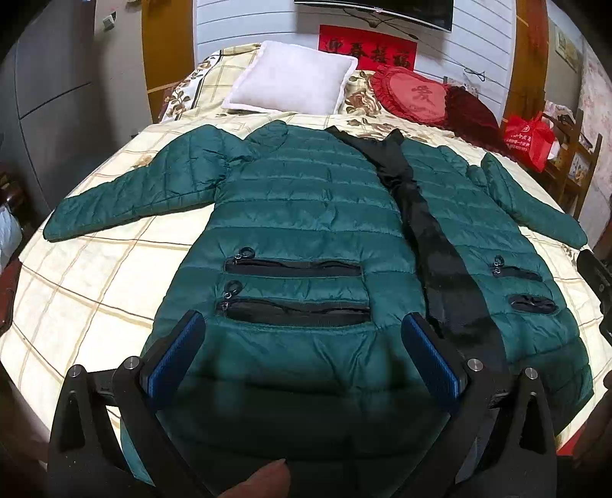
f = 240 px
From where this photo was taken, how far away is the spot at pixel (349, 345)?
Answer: 144 mm
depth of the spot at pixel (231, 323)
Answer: 156 mm
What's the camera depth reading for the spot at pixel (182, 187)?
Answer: 283 mm
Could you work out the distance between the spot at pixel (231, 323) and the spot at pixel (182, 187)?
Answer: 219 mm
